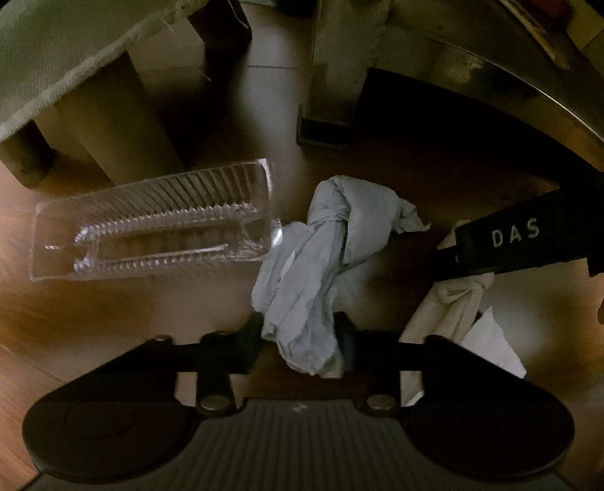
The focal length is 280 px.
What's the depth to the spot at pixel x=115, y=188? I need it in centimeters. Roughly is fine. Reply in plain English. Measured from the camera, the spot at pixel x=115, y=188 is 16 cm away.
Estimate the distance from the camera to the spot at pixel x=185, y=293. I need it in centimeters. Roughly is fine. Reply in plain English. From the viewpoint of this photo, the spot at pixel x=185, y=293 is 17 cm away.
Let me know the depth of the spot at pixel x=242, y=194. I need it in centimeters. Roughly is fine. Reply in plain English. The estimated depth of the spot at pixel x=242, y=194 from the camera is 18 cm.
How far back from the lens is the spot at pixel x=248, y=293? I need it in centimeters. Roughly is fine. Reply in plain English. The spot at pixel x=248, y=293 lies at roughly 17 cm from the camera.
